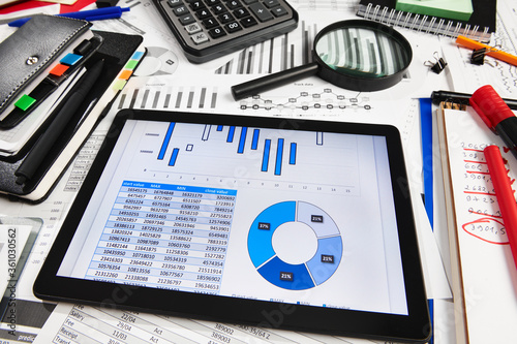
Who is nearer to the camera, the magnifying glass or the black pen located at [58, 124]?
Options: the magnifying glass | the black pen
the black pen
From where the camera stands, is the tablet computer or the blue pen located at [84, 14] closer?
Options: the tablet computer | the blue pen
the tablet computer
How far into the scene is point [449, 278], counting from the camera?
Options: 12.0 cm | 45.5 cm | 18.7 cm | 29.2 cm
29.2 cm
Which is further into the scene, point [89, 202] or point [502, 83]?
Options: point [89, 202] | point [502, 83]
point [502, 83]
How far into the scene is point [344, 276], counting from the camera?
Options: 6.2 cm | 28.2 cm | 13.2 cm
28.2 cm
